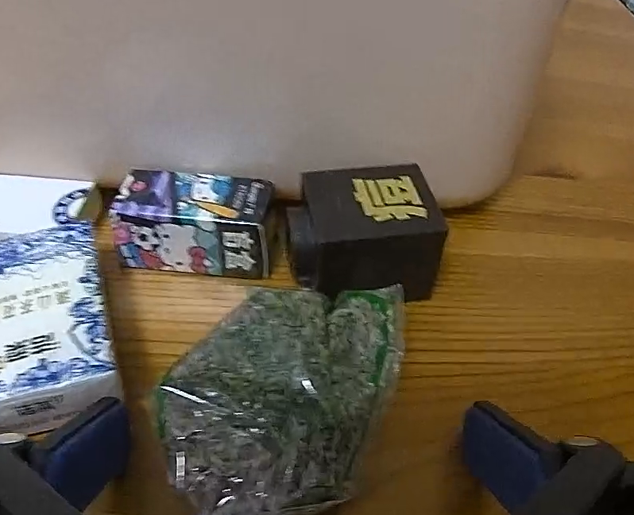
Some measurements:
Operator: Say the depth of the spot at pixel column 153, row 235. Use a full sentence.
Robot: Looking through the camera, the spot at pixel column 153, row 235 is about 0.187 meters away.
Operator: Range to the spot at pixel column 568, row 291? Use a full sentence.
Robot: The spot at pixel column 568, row 291 appears at a camera distance of 0.198 meters.
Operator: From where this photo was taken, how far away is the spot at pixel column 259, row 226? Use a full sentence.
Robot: From the lens, the spot at pixel column 259, row 226 is about 0.182 meters away.
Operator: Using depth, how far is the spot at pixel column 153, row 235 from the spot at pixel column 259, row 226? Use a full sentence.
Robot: The direct distance between the spot at pixel column 153, row 235 and the spot at pixel column 259, row 226 works out to 0.035 meters.
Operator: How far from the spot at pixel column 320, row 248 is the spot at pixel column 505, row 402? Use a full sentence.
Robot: The actual distance between the spot at pixel column 505, row 402 and the spot at pixel column 320, row 248 is close to 0.071 meters.
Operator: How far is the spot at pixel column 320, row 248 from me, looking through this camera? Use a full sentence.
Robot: The photo places the spot at pixel column 320, row 248 at a depth of 0.167 meters.
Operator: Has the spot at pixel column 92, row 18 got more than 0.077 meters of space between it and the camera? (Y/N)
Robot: Y
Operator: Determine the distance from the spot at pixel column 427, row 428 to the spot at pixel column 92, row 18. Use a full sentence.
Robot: The straight-line distance between the spot at pixel column 427, row 428 and the spot at pixel column 92, row 18 is 0.154 meters.
